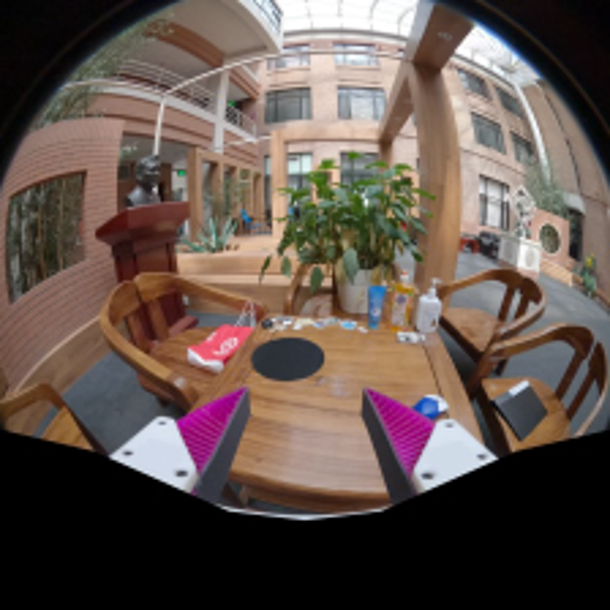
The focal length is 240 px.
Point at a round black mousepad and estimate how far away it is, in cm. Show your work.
Position in the image: (290, 358)
Edge pixels: (251, 359), (322, 359)
Size in pixels = 322 - 251 = 71 px
Real size ≈ 20.8 cm
Distance from the camera = focal length * real size / size in pixels = 240 * 20.8 / 71 = 70.3 cm
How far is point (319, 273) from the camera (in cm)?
119.4
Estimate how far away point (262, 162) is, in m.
7.106
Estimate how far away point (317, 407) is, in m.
0.513
